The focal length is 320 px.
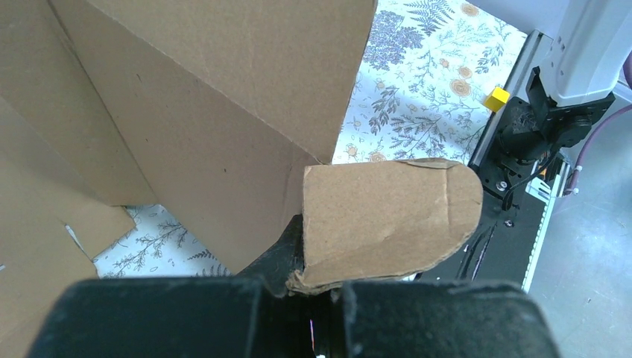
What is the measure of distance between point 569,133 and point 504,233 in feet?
0.47

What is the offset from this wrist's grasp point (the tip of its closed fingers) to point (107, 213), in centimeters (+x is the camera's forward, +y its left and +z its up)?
(20.8, 23.4, -1.6)

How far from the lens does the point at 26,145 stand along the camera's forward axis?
374mm

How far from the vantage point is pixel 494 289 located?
0.03m

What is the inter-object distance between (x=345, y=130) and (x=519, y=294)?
438 millimetres

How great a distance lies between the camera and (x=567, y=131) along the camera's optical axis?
38.0 cm

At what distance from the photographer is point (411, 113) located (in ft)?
1.62

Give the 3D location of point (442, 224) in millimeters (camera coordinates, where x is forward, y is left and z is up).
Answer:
(85, -33, -11)

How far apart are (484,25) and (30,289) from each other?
797mm

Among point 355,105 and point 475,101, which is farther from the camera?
point 475,101

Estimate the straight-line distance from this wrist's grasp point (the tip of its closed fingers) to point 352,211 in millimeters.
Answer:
61

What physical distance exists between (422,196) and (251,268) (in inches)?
1.98

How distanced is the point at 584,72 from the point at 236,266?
39.5 centimetres

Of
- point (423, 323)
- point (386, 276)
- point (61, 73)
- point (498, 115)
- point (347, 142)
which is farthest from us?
point (498, 115)

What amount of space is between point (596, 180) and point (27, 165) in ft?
2.56

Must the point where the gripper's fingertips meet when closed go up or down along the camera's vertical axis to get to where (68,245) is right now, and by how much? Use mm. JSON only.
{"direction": "down", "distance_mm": 48}

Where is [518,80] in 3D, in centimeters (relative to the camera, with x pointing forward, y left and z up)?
(56.8, -35.9, 18.3)

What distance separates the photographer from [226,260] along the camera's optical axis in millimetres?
318

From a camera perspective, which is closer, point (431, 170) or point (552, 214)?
point (431, 170)

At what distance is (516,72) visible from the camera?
22.82 inches

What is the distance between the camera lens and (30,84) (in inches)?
8.58

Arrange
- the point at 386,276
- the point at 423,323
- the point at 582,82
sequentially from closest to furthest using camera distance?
1. the point at 423,323
2. the point at 386,276
3. the point at 582,82

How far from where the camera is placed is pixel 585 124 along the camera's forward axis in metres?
0.37

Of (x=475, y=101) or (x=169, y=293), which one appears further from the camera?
(x=475, y=101)

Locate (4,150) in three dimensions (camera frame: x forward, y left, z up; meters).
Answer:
(0.369, 0.363, 0.037)

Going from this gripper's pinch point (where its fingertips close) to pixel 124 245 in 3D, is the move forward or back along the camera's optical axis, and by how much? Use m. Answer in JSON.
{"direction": "forward", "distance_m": 0.201}

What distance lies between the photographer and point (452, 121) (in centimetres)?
50.2
